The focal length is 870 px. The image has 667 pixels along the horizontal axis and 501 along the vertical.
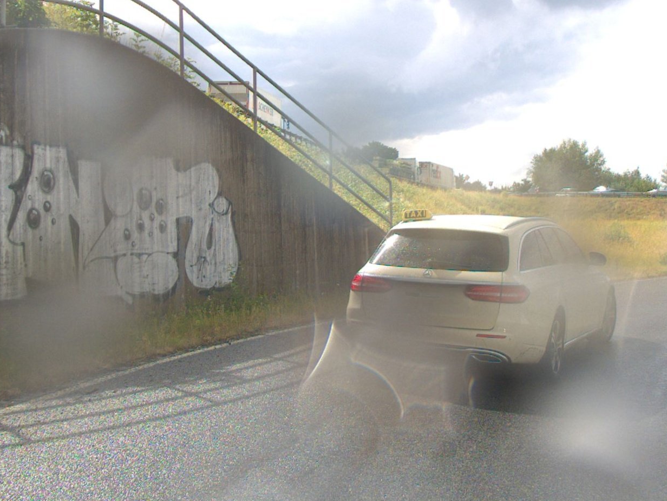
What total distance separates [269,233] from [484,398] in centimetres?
789

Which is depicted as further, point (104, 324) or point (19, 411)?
point (104, 324)

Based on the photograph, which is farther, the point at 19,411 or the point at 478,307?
the point at 478,307

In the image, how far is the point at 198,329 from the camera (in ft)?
35.7

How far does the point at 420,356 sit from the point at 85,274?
5.43m

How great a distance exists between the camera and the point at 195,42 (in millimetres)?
13772

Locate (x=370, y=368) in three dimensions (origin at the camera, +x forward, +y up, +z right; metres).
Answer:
(8.31, -1.06, 0.35)

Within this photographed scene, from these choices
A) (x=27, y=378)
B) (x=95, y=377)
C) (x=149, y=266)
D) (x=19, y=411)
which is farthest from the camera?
(x=149, y=266)

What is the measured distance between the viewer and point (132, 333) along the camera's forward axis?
35.8 ft

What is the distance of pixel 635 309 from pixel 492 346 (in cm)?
794

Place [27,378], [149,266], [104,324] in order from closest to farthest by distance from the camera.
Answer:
[27,378]
[104,324]
[149,266]

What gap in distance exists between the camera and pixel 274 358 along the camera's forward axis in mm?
9095

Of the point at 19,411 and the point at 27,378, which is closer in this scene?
the point at 19,411

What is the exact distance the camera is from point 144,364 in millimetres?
8584

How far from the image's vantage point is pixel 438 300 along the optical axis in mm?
7530

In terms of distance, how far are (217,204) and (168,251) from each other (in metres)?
1.35

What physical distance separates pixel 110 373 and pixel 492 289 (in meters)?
3.58

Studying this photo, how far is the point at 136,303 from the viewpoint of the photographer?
12131mm

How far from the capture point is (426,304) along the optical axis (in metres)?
7.60

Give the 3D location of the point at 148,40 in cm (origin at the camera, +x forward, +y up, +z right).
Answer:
(1367, 317, -294)

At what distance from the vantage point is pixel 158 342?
957 cm

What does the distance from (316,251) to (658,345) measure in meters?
7.00

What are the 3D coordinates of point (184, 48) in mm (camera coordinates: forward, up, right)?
(13480, 3004, -2328)
